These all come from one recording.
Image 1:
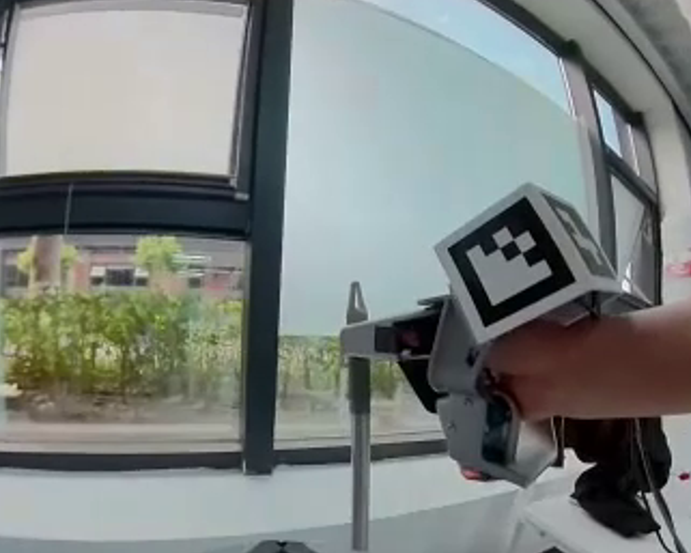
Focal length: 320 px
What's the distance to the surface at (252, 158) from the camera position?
roughly 829 mm
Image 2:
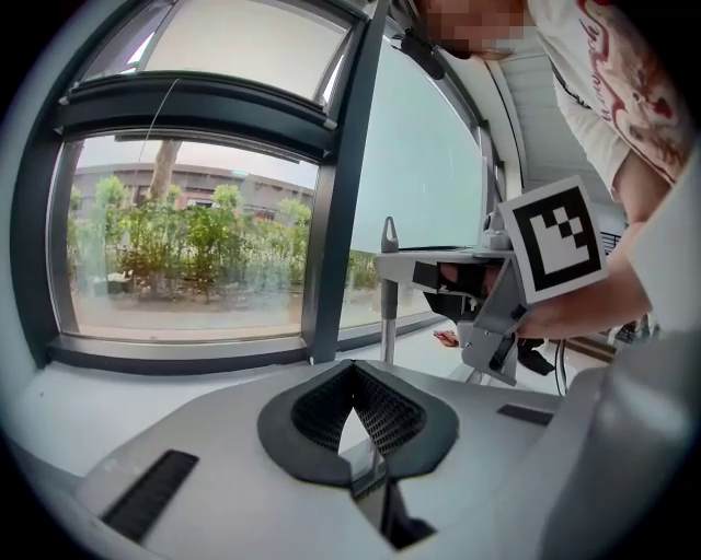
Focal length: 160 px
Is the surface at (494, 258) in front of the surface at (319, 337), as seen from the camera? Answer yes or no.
yes
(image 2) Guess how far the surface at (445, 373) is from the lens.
roughly 512 mm
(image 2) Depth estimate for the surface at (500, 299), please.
roughly 83 mm
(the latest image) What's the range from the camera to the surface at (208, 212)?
roughly 324 mm
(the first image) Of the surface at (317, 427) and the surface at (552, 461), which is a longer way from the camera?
the surface at (317, 427)
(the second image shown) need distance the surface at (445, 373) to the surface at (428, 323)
roughly 481 mm
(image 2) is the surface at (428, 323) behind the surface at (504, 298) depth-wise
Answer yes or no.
yes
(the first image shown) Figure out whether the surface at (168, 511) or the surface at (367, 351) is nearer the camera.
the surface at (367, 351)
